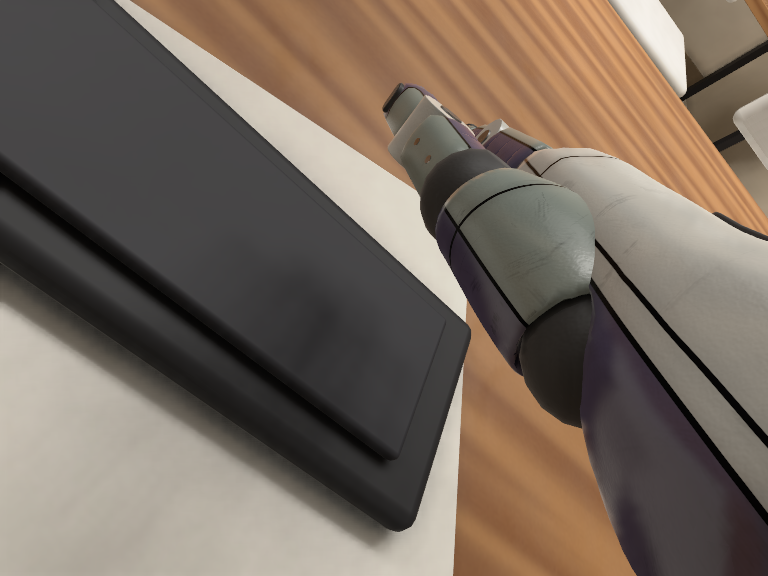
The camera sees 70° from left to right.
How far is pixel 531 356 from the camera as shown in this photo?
0.276ft

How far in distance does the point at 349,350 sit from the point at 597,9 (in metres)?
0.720

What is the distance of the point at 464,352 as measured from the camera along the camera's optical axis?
0.959 feet

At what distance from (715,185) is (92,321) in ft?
2.857

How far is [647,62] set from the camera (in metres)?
0.809

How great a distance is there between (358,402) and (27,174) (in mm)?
143

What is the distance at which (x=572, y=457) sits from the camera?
0.354 meters

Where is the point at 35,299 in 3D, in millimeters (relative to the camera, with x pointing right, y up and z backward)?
(-120, -4, -188)

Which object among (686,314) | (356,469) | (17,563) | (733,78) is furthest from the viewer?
(733,78)

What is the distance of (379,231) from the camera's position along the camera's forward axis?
0.309m

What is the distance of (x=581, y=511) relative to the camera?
0.340 meters

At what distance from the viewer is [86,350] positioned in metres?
0.192

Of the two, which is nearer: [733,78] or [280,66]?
[280,66]

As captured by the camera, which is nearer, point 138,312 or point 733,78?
point 138,312

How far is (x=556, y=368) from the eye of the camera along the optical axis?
3.15 inches

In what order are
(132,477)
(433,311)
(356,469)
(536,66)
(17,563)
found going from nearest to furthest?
(17,563) → (132,477) → (356,469) → (433,311) → (536,66)

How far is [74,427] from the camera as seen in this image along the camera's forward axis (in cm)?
18.2

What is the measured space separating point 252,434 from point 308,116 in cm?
18.3

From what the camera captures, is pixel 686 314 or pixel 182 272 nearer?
pixel 686 314

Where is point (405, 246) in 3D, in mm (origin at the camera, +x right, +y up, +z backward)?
(13, 24, -319)

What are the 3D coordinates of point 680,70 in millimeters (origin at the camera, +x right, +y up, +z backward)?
(1049, 769, -1930)

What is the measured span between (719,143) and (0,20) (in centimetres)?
333.5

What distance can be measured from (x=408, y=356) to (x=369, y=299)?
3.2 cm
